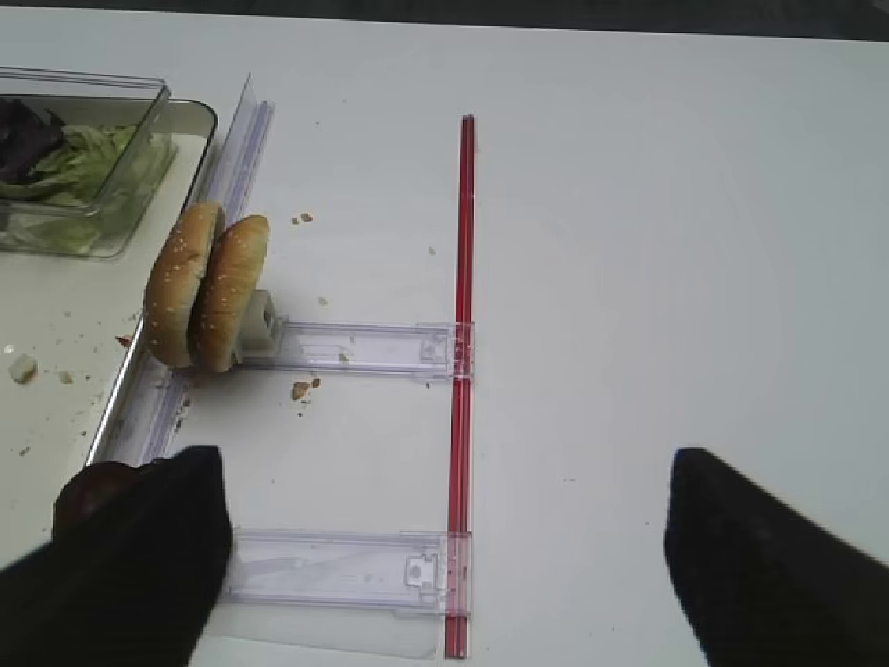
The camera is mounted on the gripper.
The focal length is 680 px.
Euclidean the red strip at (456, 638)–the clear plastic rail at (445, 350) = 16.1 centimeters
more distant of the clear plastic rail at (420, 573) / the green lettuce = the green lettuce
